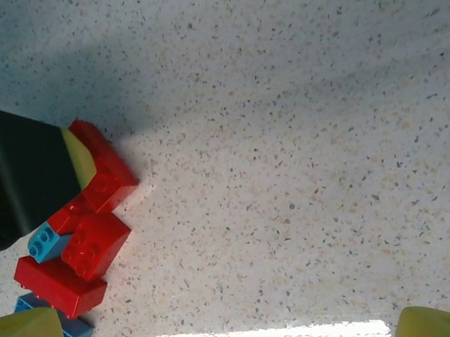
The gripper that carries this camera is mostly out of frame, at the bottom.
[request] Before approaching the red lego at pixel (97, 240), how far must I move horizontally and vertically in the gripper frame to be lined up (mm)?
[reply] 95 mm to the left / 67 mm down
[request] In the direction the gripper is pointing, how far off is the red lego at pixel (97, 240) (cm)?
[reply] 14.3 cm
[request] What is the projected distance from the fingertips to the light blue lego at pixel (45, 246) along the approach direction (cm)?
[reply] 14.4 cm
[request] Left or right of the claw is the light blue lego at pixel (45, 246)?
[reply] left
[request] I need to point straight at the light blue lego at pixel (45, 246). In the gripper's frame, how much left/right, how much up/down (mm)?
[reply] 136 mm to the left / 73 mm down
